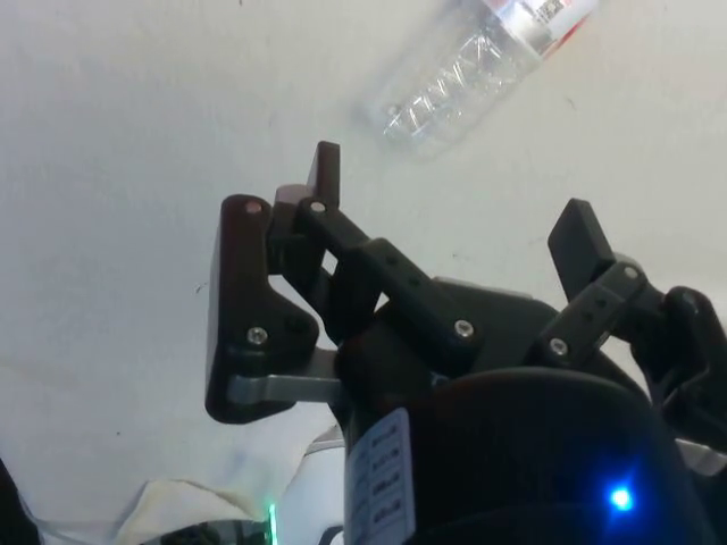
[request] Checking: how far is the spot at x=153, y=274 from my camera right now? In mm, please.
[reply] 582 mm.
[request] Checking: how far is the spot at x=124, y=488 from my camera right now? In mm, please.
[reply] 758 mm.
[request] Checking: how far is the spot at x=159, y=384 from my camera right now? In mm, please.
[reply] 666 mm.
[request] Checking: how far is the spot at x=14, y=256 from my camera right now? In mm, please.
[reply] 551 mm.
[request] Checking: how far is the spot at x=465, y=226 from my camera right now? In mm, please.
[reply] 597 mm.
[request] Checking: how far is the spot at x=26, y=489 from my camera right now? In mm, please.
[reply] 736 mm.
